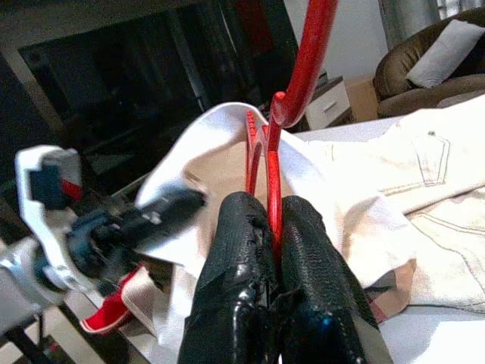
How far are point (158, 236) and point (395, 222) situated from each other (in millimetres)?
209

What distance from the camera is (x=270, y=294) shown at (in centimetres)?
6.2

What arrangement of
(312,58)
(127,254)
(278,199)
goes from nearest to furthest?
(312,58) < (278,199) < (127,254)

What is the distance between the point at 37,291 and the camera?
249 mm

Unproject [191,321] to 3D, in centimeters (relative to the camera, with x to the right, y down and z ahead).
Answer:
(-1.1, 2.9, 6.2)

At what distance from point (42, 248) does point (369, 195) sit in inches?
11.25

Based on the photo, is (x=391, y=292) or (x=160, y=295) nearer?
(x=391, y=292)

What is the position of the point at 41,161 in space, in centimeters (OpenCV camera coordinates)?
(-15.5, -1.3, 23.2)

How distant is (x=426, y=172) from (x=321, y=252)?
15.00 inches

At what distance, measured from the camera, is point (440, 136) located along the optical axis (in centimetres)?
43.1

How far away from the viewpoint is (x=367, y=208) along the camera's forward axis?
28.2 centimetres

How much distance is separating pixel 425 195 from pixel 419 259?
0.354 ft

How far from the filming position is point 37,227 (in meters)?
0.23

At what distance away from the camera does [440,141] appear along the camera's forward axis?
0.42 m

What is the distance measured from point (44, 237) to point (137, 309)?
0.639ft

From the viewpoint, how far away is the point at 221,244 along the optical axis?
0.07 metres

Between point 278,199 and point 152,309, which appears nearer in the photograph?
point 278,199

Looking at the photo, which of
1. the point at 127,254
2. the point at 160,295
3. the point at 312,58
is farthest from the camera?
the point at 160,295

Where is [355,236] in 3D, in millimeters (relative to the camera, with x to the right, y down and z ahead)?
(105, 54, 285)

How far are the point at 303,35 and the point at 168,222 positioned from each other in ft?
0.66

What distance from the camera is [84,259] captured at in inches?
9.45

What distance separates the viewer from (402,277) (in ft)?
0.86

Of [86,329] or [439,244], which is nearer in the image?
[439,244]
